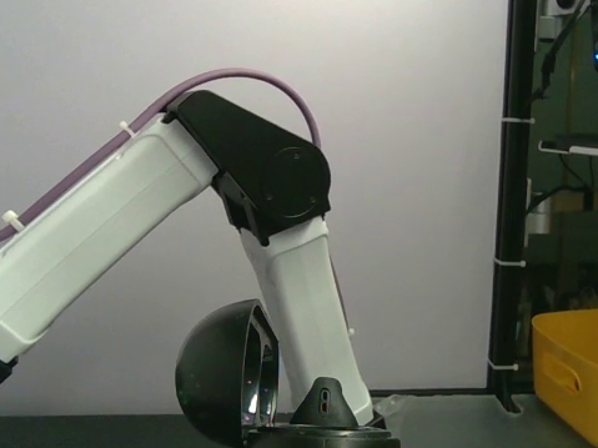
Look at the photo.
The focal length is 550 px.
Camera-wise, pixel (455, 292) or pixel (270, 242), which is closer? -> pixel (270, 242)
Under 0.5 meters from the camera, pixel (582, 321)? -> nope
Compare pixel (247, 97) with pixel (568, 275): which one is closer to the camera? -> pixel (247, 97)
Work out how far pixel (321, 116) is from the camera's viewpoint. Measure in m. -> 0.76
